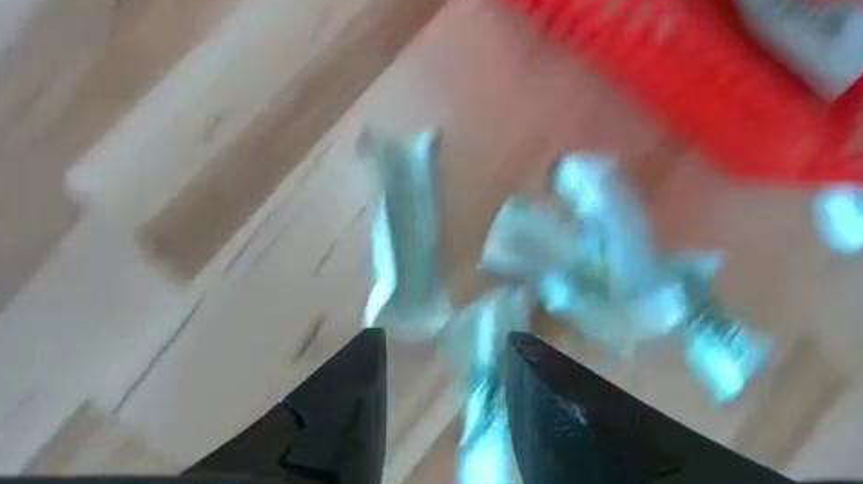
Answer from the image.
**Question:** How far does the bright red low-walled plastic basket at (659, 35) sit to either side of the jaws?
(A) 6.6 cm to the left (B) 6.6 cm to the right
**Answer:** (B)

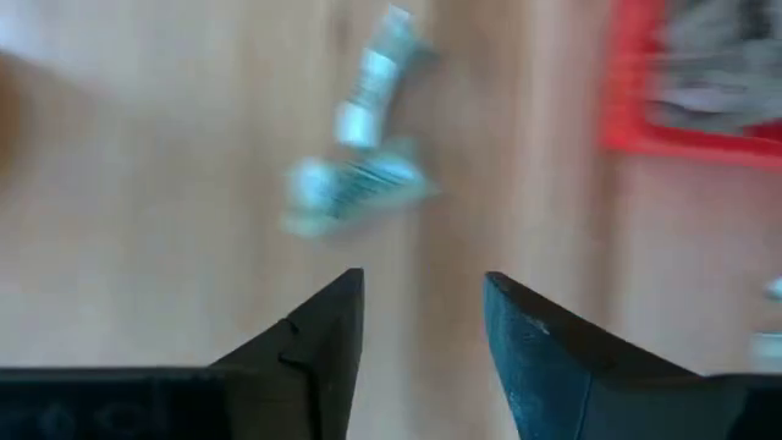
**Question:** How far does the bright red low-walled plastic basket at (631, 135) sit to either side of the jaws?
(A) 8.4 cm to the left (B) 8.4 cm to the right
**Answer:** (B)

